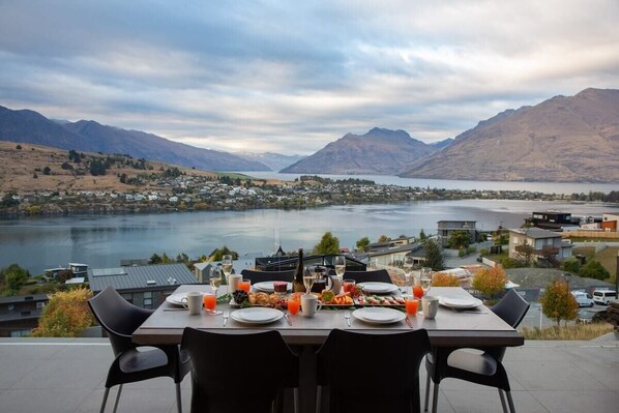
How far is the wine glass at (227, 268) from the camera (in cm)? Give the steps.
Opposite edges: (225, 254), (227, 283)
True size ≈ 17.0 cm
Size in pixels = sqrt((227 - 225)^2 + (283 - 254)^2) = 29 px
Focal length ≈ 460 px
Distance from the camera = focal length * true size / size in pixels = 460 * 17.0 / 29 = 269.7 cm
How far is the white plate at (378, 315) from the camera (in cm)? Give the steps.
Opposite edges: (351, 314), (406, 316)
True size ≈ 26.2 cm
Size in pixels = sqrt((406 - 351)^2 + (316 - 314)^2) = 55 px
Distance from the camera = focal length * true size / size in pixels = 460 * 26.2 / 55 = 219.1 cm
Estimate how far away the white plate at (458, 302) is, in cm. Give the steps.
Opposite edges: (438, 302), (482, 303)
True size ≈ 24.2 cm
Size in pixels = sqrt((482 - 438)^2 + (303 - 302)^2) = 44 px
Distance from the camera = focal length * true size / size in pixels = 460 * 24.2 / 44 = 253.0 cm
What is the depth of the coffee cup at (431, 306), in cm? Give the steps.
Opposite edges: (429, 295), (429, 319)
True size ≈ 11.8 cm
Size in pixels = 319 - 295 = 24 px
Distance from the camera = focal length * true size / size in pixels = 460 * 11.8 / 24 = 226.2 cm
